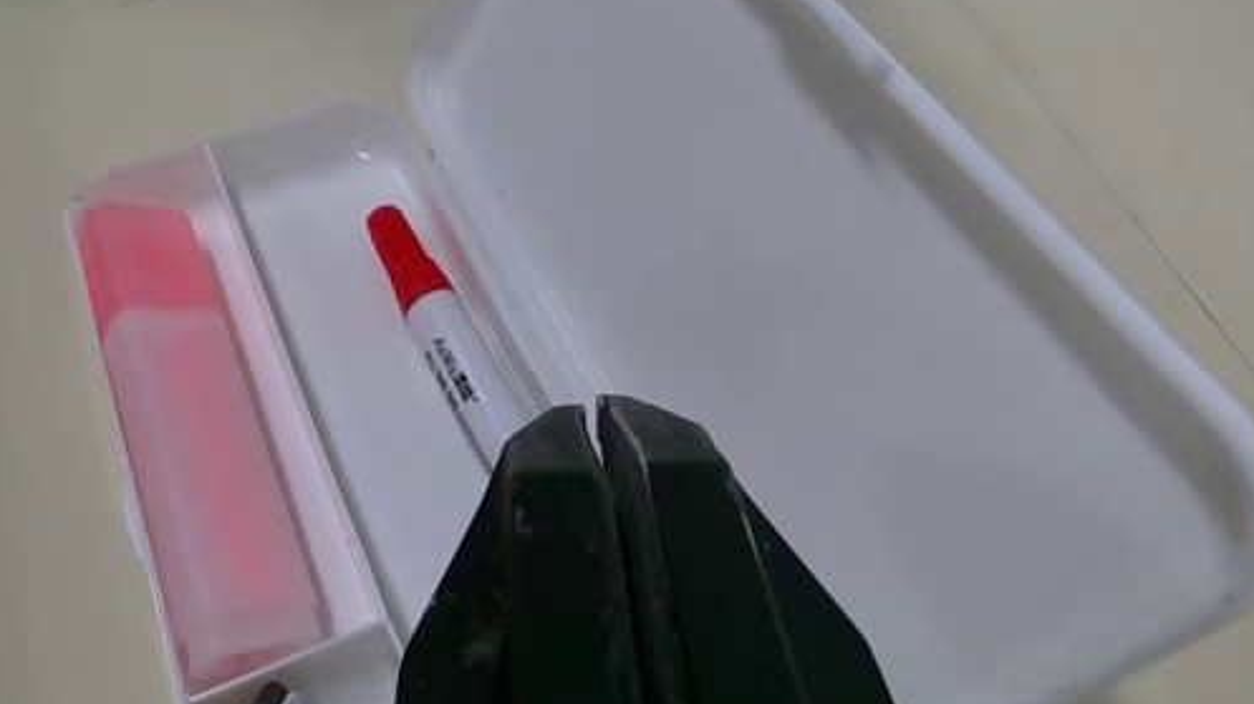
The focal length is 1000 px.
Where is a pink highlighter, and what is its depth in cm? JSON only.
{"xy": [228, 558], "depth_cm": 18.9}
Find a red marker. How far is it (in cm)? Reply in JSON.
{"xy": [480, 399], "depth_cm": 21.3}
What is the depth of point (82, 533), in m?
0.21
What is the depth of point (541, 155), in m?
0.23
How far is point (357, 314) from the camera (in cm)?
23.7
